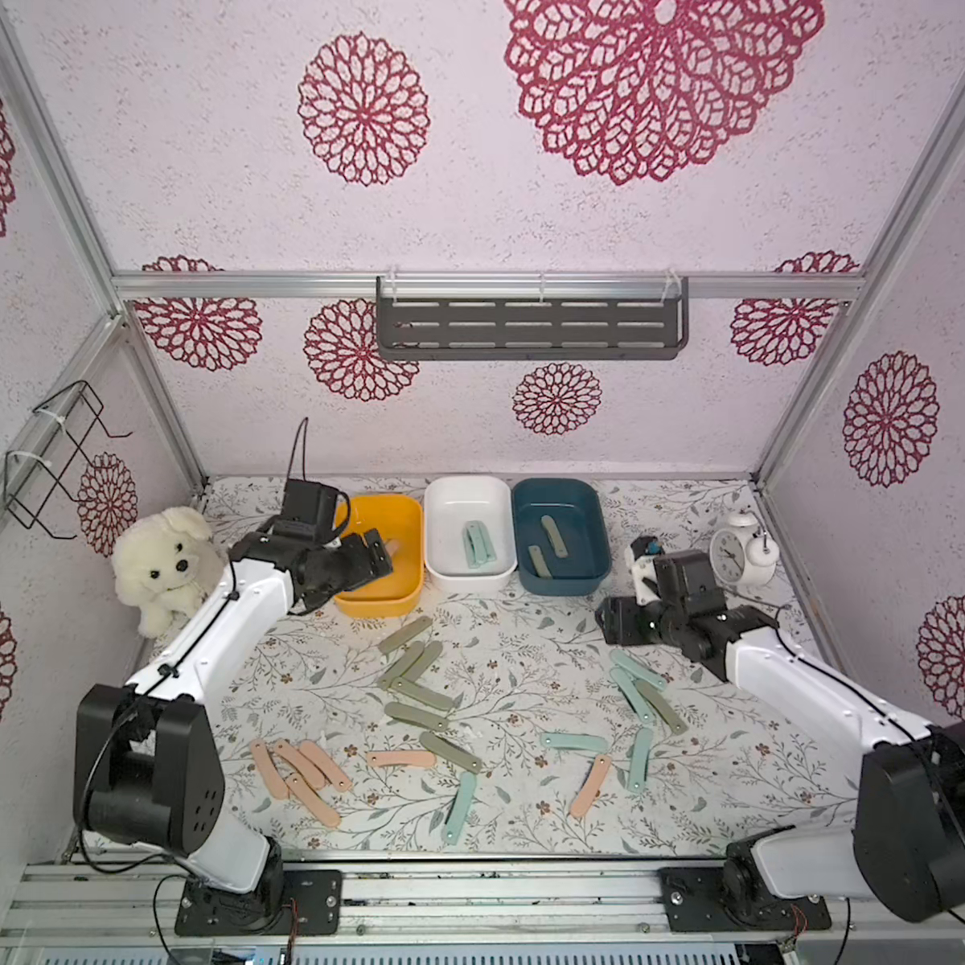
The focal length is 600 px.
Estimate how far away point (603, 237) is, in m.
0.911
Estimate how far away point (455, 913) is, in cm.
75.4
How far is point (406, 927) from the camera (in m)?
0.749
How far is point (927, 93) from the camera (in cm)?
77.1
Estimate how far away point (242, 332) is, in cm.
102.2
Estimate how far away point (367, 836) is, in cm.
80.9
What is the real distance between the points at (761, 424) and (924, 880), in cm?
93.1
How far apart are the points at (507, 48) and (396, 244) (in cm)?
28.2
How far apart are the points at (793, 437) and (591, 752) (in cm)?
74.5
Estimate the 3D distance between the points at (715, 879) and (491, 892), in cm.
28.8
